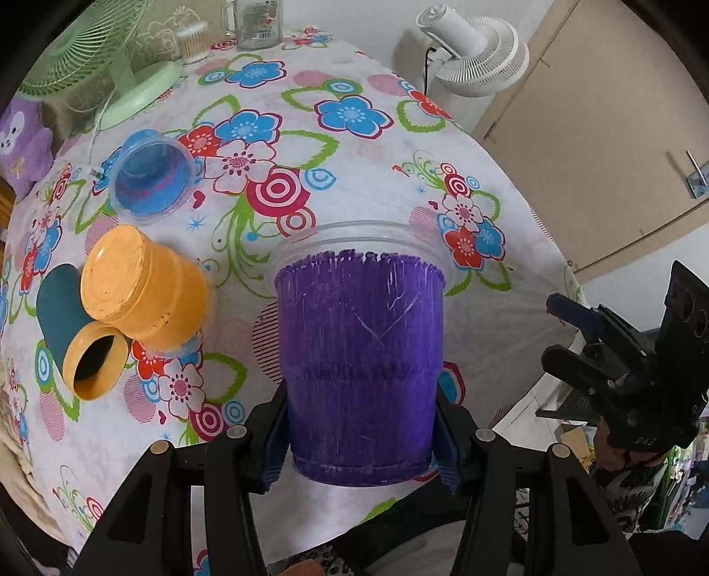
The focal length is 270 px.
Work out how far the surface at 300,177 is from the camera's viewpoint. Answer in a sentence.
The distance between the lens and the surface at 300,177 is 21.0cm.
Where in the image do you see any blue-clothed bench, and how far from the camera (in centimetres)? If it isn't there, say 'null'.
null
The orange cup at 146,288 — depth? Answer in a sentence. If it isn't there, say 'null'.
From where the picture was taken, the orange cup at 146,288 is about 10.6cm away.
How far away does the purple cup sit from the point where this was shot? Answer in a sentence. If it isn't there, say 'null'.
From the viewpoint of this photo, the purple cup is 7.7cm away.
